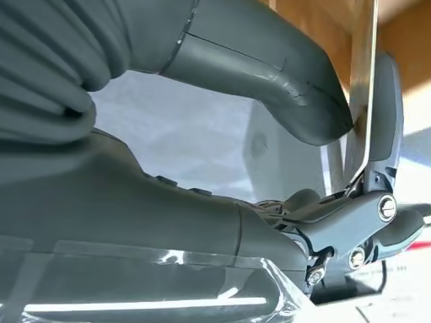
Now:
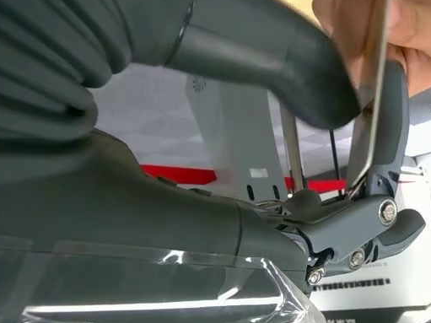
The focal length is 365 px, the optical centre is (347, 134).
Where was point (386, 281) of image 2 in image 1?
out of view
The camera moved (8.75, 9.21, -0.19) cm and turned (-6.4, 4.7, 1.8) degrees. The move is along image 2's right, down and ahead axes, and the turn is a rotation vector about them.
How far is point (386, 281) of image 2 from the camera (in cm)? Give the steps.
Same point in image 1: out of view, so can't triangulate
Depth by eye ≈ 528.3 cm
